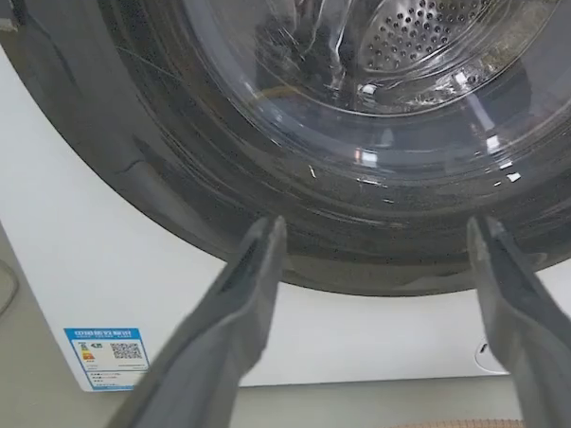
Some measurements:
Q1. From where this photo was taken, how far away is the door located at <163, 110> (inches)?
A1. 12.4 in

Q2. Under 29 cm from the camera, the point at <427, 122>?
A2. no

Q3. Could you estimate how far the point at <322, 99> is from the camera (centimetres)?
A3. 36.5 cm

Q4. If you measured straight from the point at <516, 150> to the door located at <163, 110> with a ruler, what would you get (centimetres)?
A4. 25.8 cm

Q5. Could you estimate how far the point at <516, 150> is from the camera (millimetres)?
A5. 338 mm

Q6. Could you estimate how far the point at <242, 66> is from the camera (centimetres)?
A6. 34.0 cm

